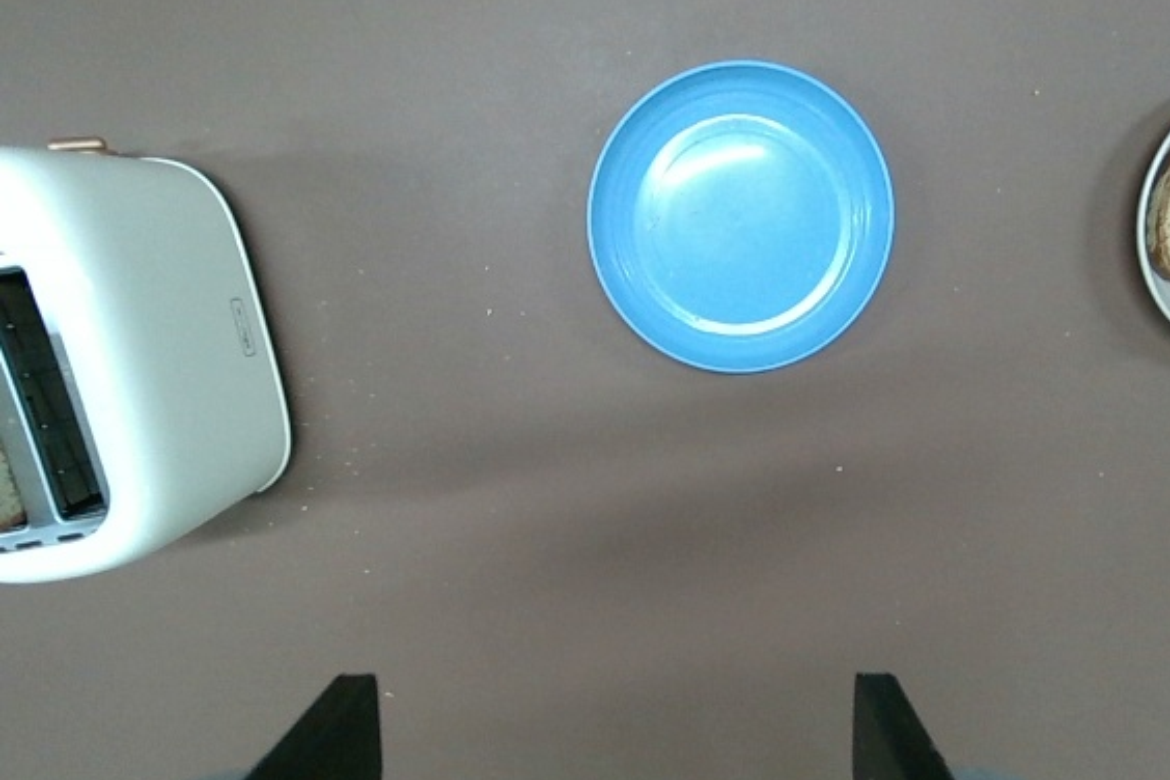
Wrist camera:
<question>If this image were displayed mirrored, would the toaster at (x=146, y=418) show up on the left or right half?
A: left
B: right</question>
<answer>B</answer>
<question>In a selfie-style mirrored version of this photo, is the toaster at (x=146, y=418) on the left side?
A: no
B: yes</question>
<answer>A</answer>
